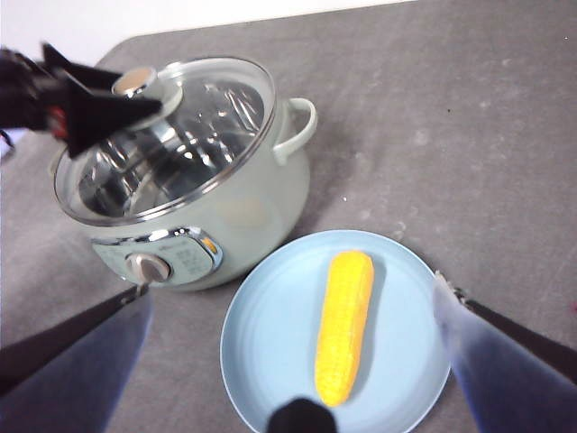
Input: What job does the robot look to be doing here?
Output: It looks like a gripper is handling the pot's lid, possibly to put the yellow corn-like item inside.
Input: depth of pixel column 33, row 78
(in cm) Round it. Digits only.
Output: 33
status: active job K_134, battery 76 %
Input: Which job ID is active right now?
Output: The active job is K_134.
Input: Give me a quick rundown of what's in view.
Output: A pale electric pot with a glass lid and a front control knob sits on a dark grey surface, next to a light blue plate holding a yellow corn-shaped item. A dark gripper reaches in at the upper left by the lid's knob. Blurry gripper fingers show at the bottom edge.
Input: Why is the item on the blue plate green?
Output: It isn't green, it's yellow.
